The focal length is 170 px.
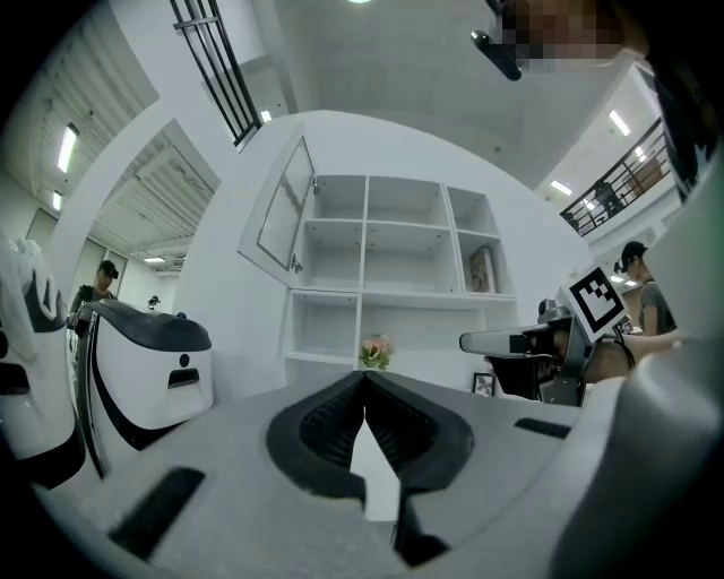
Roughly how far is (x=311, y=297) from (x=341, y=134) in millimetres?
1681

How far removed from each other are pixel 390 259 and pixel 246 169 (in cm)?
161.6

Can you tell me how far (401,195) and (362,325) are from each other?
2.523ft

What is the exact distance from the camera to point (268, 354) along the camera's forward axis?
2.601 feet

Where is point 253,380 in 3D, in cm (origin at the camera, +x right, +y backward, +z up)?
(-57.1, -75.0, -49.2)

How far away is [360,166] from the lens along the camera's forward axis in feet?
3.772

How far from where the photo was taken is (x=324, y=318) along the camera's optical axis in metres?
0.843

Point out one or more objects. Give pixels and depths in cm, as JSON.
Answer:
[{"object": "cabinet door", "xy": [283, 209], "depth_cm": 53.5}]

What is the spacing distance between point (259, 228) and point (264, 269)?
117mm

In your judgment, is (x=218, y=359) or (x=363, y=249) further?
(x=218, y=359)

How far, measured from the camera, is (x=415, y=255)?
945 mm

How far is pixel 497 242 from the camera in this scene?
0.724 m

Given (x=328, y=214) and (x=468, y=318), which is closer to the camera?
(x=468, y=318)

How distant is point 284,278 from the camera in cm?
58.1

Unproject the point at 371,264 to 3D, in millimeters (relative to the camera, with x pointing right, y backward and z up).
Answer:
(53, -930, 132)

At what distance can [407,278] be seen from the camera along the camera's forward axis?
0.904 m

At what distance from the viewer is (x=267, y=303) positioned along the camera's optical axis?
868mm

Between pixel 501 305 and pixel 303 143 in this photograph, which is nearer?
pixel 303 143
